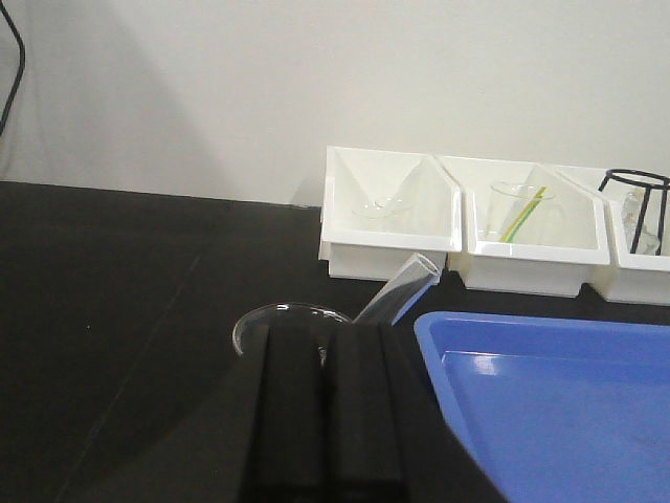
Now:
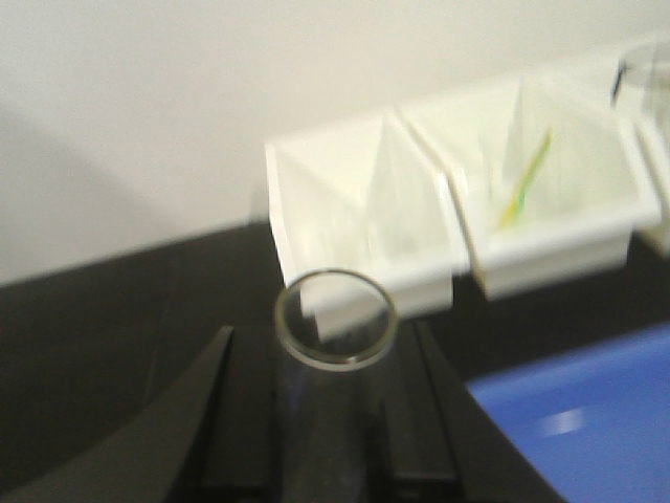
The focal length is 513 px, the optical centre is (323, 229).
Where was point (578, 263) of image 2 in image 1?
[539, 286]
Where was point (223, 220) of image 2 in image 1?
[269, 196]
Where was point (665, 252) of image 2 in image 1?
[608, 298]
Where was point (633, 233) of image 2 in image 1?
[588, 281]
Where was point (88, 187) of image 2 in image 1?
[179, 132]
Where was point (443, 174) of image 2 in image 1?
[460, 187]
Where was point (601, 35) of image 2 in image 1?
[605, 153]
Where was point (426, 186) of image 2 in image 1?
[445, 193]
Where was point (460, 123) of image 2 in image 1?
[480, 176]
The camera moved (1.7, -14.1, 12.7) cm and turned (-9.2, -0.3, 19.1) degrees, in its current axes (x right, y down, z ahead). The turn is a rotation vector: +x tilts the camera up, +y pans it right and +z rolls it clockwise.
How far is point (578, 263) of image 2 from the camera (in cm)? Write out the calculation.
Same point in image 1: (539, 286)
Lens distortion: small
With the camera's turn undone = (539, 286) rotated by (9.2, 0.3, -19.1) degrees = (537, 130)
Parallax in y = 130 − 263 = -133 px
Pixels from centre = 130 − 229 = -99 px
Depth = (focal length × move down − pixels from centre × move ahead) / parallax = (513 × (-14.1) − (-99) × 12.7) / (-133) = (-7233.3 − (-1257.3)) / (-133) = -5976 / (-133) = 44.9 cm
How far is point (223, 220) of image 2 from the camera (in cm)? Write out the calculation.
Same point in image 1: (269, 196)
Lens distortion: small
With the camera's turn undone = (269, 196) rotated by (9.2, 0.3, -19.1) degrees = (249, 133)
Parallax in y = 133 − 220 = -87 px
Pixels from centre = 133 − 229 = -96 px
Depth = (focal length × move down − pixels from centre × move ahead) / parallax = (513 × (-14.1) − (-96) × 12.7) / (-87) = (-7233.3 − (-1219.2)) / (-87) = -6014.1 / (-87) = 69.1 cm
